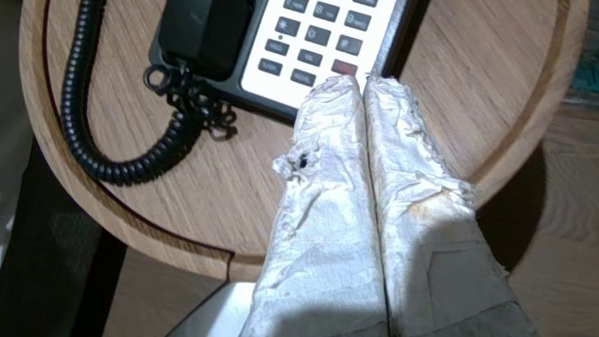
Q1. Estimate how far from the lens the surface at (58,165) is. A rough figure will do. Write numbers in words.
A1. Three hundred eighty millimetres.

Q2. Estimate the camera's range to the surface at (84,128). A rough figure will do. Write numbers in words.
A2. Three hundred eighty millimetres.

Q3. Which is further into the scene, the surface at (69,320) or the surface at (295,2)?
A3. The surface at (69,320).

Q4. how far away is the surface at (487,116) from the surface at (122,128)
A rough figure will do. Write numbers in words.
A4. Two hundred forty-two millimetres.

